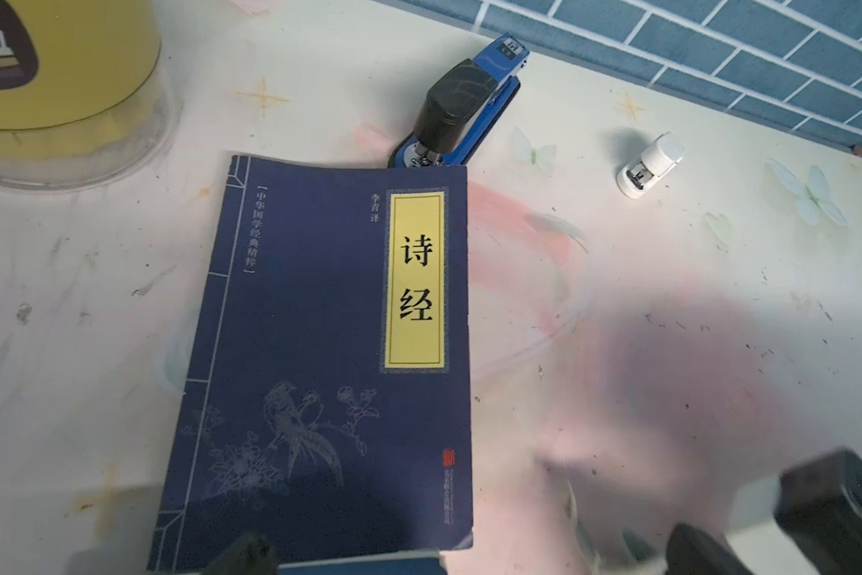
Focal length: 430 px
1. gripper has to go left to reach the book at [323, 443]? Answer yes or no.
yes
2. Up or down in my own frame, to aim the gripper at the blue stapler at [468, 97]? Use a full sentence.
To aim directly at the blue stapler at [468, 97], the end effector must shift, in its own frame, up.
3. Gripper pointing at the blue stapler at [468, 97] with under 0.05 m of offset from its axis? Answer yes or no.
no
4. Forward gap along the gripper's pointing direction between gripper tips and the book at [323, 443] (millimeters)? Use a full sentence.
To be level with the book at [323, 443], the gripper must still advance 84 mm.
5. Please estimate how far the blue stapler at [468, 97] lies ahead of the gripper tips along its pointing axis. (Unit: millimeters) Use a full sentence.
Only counting the approach direction, the blue stapler at [468, 97] is forward of the fingertip plane by 205 mm.
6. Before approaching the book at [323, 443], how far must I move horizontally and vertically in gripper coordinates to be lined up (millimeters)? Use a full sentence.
To line the gripper up with the book at [323, 443] in its own frame, it should move 67 mm to the left and 58 mm down.
